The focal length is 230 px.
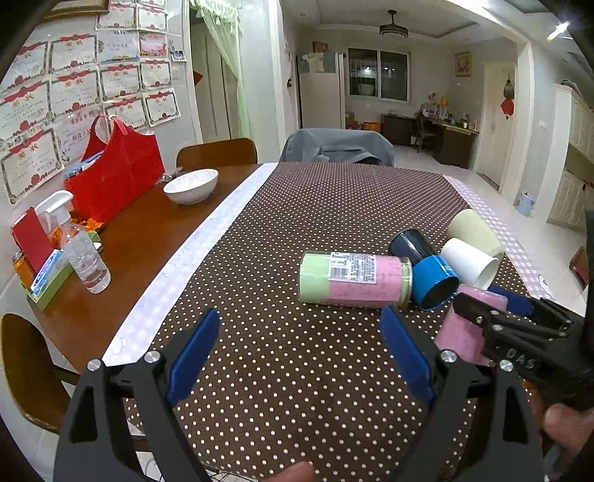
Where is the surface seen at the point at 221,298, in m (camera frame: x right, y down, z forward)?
(-0.111, 0.072, 0.311)

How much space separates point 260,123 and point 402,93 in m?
3.611

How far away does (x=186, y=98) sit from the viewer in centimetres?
112.7

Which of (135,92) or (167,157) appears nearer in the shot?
(135,92)

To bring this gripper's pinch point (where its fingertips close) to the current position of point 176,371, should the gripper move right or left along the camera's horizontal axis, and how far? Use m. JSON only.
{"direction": "left", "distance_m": 0.043}

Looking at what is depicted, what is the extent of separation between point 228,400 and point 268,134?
244.9cm

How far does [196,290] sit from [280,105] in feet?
7.459

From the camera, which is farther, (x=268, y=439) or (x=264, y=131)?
(x=264, y=131)

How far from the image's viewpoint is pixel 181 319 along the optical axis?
28.0cm

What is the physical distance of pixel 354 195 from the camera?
1.799 ft

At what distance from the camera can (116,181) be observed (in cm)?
57.8

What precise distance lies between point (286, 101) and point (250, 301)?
8.144 ft

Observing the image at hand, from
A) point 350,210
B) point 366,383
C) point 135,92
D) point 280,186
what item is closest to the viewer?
point 366,383

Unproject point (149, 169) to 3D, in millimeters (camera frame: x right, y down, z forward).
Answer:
(-599, -321, 738)

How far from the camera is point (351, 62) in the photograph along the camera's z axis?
3485 millimetres

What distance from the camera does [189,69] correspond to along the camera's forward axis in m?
1.052

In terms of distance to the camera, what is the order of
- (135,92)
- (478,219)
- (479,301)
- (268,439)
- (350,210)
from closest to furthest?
(479,301) < (268,439) < (478,219) < (350,210) < (135,92)

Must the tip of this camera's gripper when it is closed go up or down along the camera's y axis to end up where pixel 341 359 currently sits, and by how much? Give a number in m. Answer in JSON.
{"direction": "down", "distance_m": 0.088}

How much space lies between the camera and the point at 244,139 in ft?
3.077

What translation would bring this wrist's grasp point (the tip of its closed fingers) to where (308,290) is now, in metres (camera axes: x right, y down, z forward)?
(0.012, 0.014, 0.133)

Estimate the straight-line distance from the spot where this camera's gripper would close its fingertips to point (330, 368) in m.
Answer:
0.137

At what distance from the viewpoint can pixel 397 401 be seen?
0.182 meters

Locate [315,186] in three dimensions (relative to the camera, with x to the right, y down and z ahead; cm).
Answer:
(4.5, -17.0, 60.6)

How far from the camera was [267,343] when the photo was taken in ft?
0.833

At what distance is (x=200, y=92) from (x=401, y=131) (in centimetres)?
378.9

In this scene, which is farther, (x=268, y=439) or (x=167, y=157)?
(x=167, y=157)

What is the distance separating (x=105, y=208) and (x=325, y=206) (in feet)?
2.338
